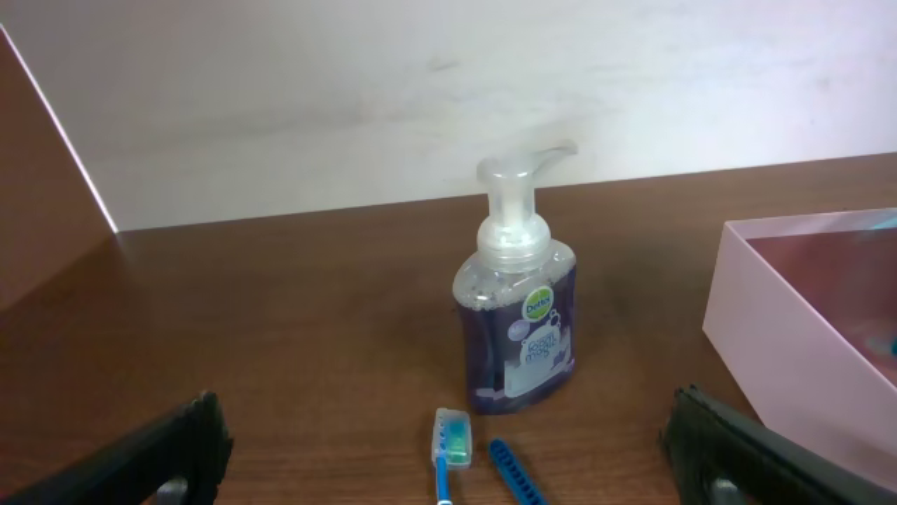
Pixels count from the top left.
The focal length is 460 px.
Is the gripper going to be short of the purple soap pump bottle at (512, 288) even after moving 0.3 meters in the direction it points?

No

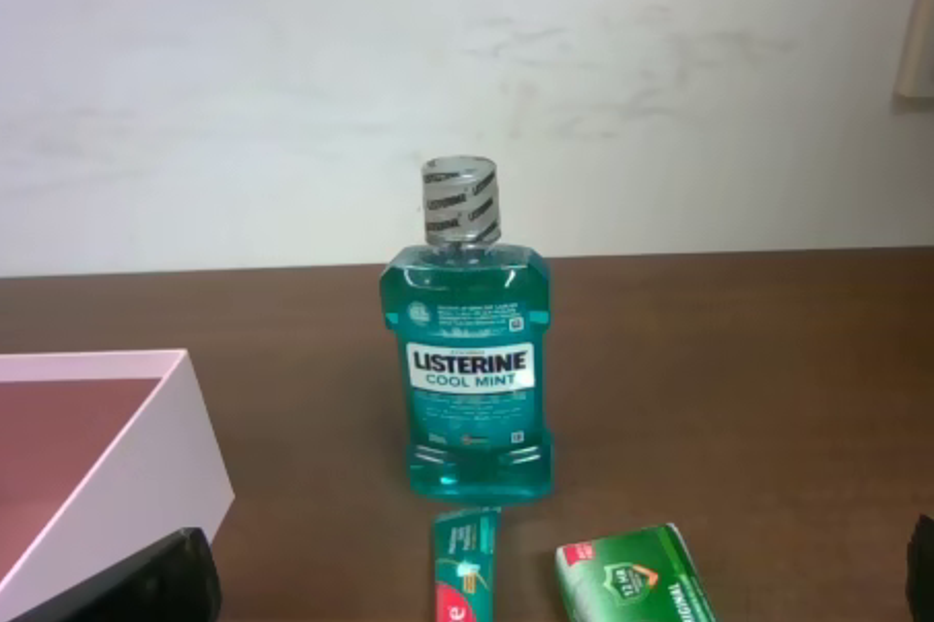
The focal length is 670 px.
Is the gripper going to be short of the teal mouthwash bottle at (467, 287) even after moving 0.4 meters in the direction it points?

No

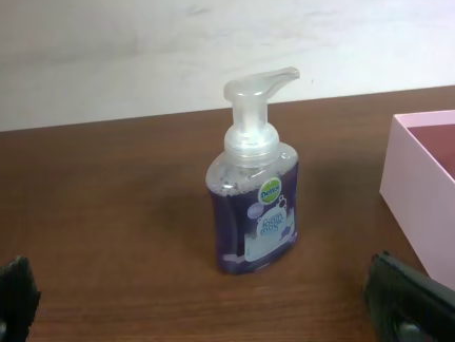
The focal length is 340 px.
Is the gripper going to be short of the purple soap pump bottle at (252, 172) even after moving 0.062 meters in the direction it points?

Yes

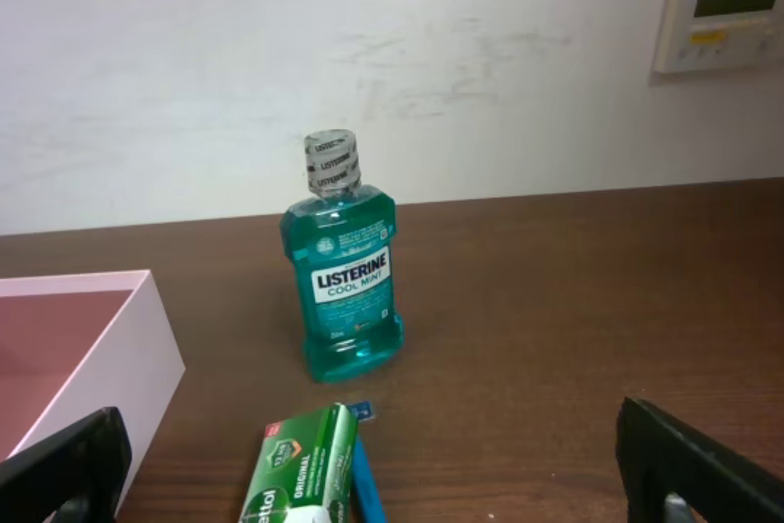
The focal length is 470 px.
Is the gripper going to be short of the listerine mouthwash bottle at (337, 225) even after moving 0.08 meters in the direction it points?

Yes

